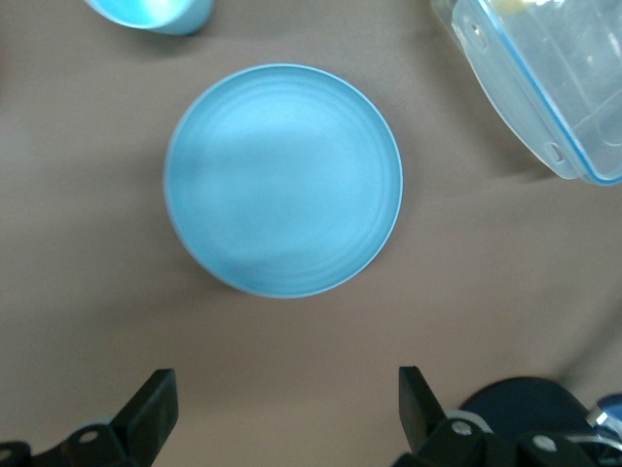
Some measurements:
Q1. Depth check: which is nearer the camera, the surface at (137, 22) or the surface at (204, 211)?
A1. Pretty sure it's the surface at (137, 22).

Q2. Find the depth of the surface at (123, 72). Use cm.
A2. About 30.6 centimetres from the camera.

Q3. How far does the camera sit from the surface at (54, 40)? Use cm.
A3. I'd say 29.7 centimetres.

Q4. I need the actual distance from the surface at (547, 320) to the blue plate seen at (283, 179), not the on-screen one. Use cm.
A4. They're about 31.0 centimetres apart.

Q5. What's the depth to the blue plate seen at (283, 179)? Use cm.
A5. It's roughly 33.5 centimetres from the lens.

